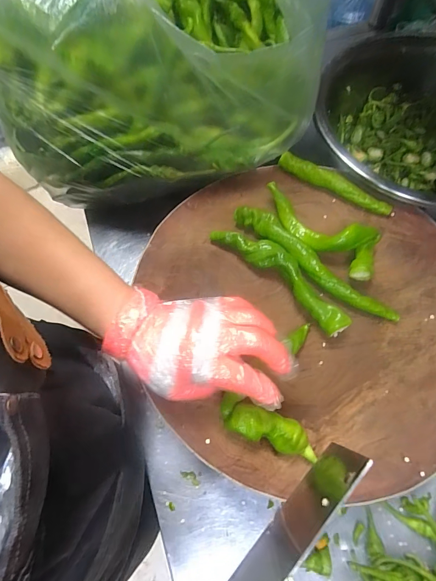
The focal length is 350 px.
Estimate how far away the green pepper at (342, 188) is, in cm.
46.7
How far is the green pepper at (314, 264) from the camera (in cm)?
42.4
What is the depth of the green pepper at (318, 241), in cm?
43.1
